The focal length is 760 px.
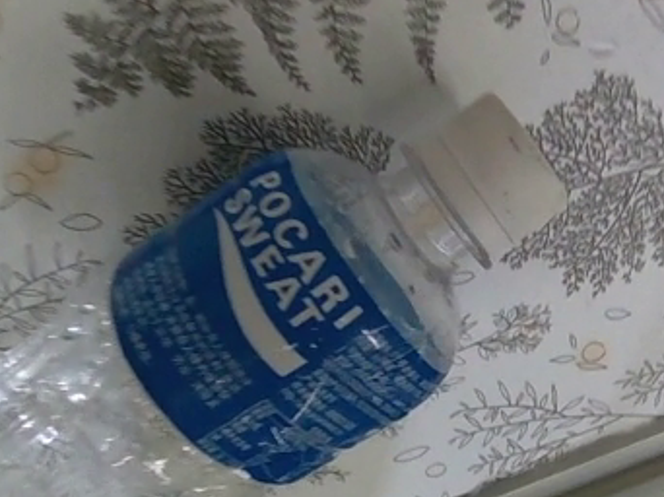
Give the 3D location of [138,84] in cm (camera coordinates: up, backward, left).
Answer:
(3.8, -17.8, 4.4)

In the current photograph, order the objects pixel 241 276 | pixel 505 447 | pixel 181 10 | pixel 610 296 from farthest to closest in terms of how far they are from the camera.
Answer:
pixel 505 447 → pixel 610 296 → pixel 181 10 → pixel 241 276

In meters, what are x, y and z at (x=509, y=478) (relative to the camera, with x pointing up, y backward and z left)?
(-0.076, -0.244, -0.059)

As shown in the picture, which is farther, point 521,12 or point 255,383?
point 521,12

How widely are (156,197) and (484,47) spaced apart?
0.289 ft

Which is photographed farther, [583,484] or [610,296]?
[583,484]

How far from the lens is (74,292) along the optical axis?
0.200m

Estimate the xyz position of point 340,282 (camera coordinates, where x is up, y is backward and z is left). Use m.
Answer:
(-0.006, -0.137, -0.002)

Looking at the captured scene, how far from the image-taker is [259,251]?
14.1cm

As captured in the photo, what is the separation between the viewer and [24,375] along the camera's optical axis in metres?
0.210

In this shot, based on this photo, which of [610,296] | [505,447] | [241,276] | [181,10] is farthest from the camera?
[505,447]

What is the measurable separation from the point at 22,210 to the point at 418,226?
0.101 metres

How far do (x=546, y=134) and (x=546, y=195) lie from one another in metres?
0.049

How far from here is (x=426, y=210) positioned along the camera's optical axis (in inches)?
5.91

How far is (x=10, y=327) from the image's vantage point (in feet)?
0.668

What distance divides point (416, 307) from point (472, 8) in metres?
0.075

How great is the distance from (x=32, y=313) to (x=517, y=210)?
129 mm

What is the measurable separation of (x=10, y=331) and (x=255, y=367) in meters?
0.094

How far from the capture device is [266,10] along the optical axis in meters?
0.173

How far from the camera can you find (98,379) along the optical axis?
21.3 cm

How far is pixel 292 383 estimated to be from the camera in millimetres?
142

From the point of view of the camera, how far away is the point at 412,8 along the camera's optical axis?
0.575 ft
